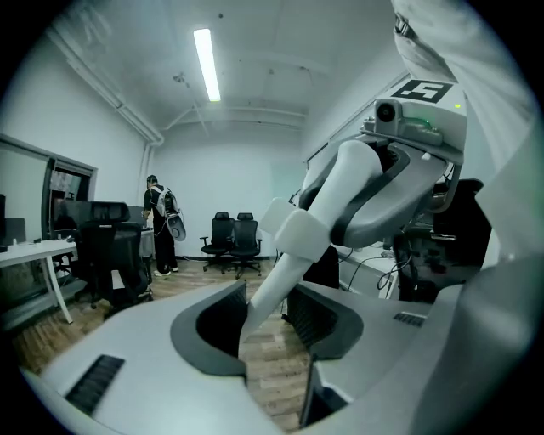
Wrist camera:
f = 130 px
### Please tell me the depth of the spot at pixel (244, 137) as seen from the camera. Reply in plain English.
The spot at pixel (244, 137) appears at a camera distance of 281.5 centimeters.

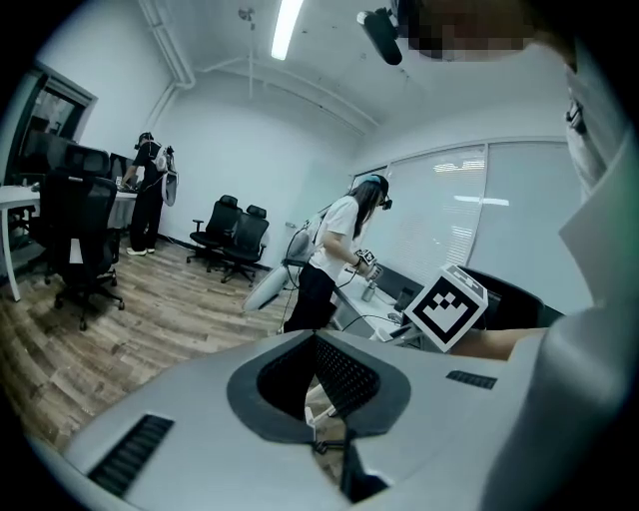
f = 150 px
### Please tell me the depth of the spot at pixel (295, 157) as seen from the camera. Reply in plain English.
The spot at pixel (295, 157) appears at a camera distance of 243.7 centimeters.

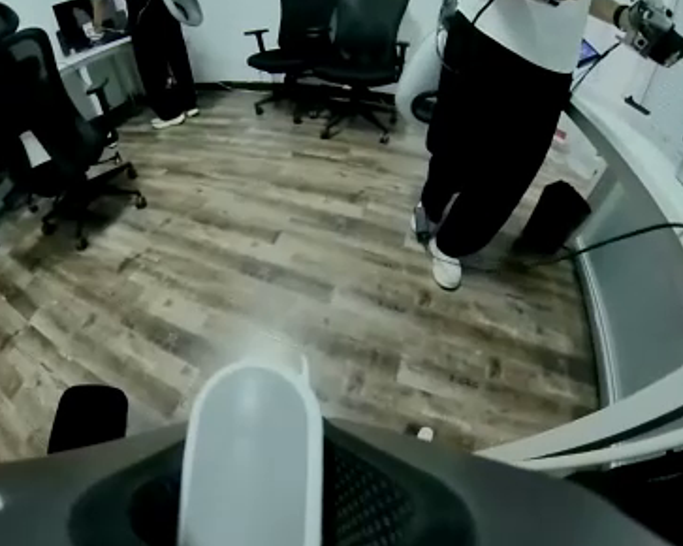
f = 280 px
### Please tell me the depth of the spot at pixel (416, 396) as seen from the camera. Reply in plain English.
The spot at pixel (416, 396) appears at a camera distance of 88.7 centimeters.

